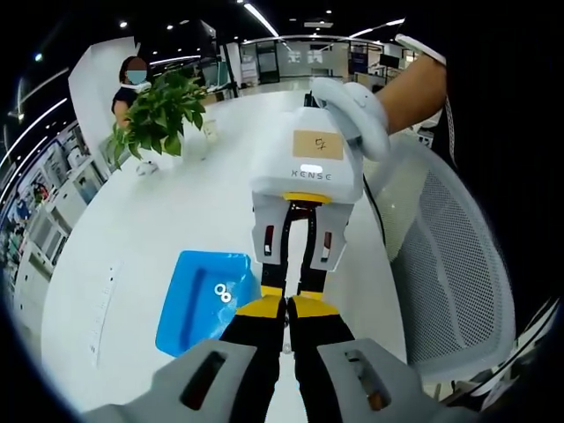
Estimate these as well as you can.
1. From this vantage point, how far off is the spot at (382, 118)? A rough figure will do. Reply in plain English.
89 millimeters or so.
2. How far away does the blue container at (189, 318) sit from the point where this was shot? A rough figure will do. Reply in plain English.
Roughly 229 millimeters.
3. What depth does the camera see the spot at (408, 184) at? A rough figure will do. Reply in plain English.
Close to 314 millimeters.
